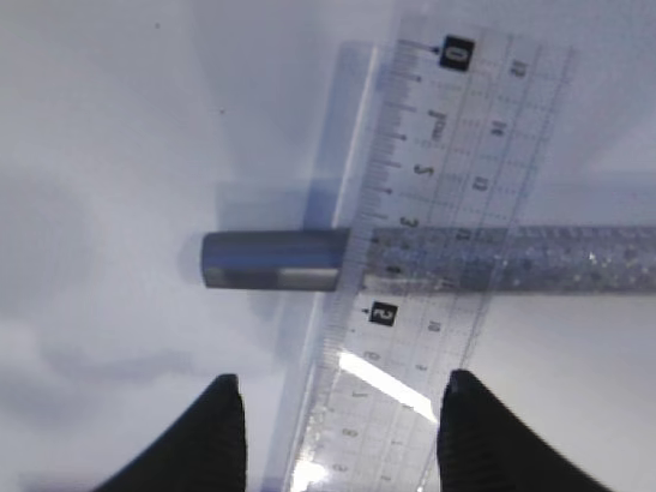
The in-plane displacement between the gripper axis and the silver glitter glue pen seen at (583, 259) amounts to 1.9 in right and 1.0 in up.
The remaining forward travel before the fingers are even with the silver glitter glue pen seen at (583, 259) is 0.2 in.
